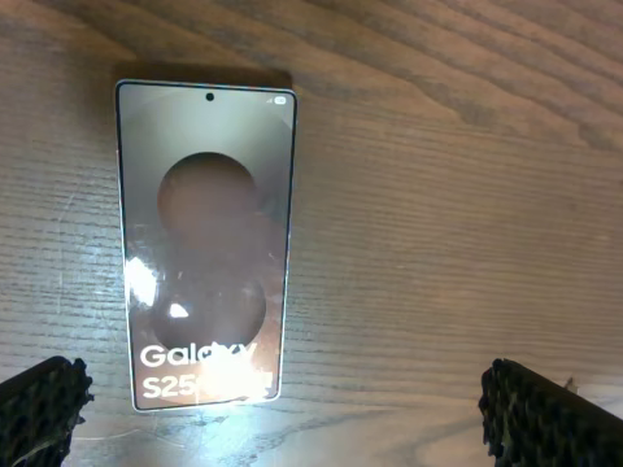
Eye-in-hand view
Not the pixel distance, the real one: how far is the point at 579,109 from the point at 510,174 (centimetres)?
Looks like 5.4 centimetres.
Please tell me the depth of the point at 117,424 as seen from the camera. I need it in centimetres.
It's 21.7 centimetres away.
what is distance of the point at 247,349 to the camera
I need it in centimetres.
About 21.7 centimetres.
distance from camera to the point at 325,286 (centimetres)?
23.1 centimetres.
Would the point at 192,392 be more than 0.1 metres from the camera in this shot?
Yes.
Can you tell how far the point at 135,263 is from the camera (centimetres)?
About 18.7 centimetres from the camera.
